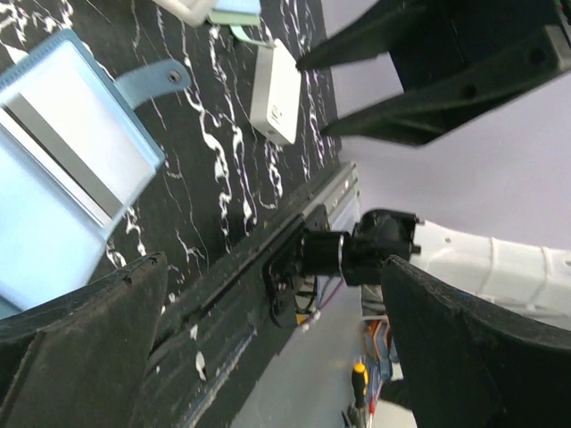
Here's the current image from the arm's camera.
Which is closer to where the photo was taken from, the spot at (269,125) or the holder seen at (14,196)?
(A) the holder seen at (14,196)
(B) the spot at (269,125)
A

Which is closer to where the photo was taken from, the spot at (308,24) or the spot at (98,112)?
(A) the spot at (98,112)
(B) the spot at (308,24)
A

Which is closer to where the photo was taken from, the spot at (411,244) or the spot at (570,28)?
(A) the spot at (570,28)
(B) the spot at (411,244)
A

Which is closer to where the photo was taken from, the spot at (368,228) or the spot at (457,390)?
(A) the spot at (457,390)
(B) the spot at (368,228)
A

How distant is the spot at (269,125) from the holder seen at (14,196)?
(A) 0.27 meters
(B) 0.19 meters
A

